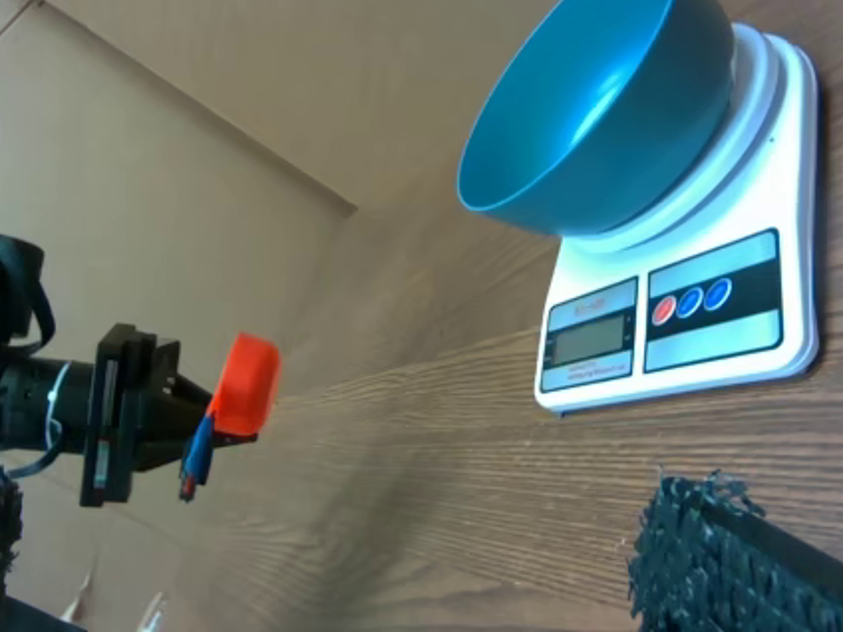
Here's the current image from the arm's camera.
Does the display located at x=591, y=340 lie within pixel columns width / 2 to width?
Yes

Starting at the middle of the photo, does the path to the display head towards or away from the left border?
Away from

